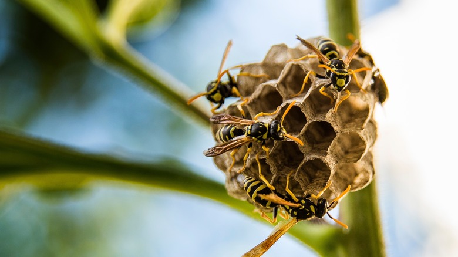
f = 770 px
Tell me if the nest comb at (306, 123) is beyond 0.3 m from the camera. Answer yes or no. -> no
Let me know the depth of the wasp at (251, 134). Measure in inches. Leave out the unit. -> 5.2
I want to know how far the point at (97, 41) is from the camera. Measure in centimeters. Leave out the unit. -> 17.0
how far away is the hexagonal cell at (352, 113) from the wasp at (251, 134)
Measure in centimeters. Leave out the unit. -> 1.8
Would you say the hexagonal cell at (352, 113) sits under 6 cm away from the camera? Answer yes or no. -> no
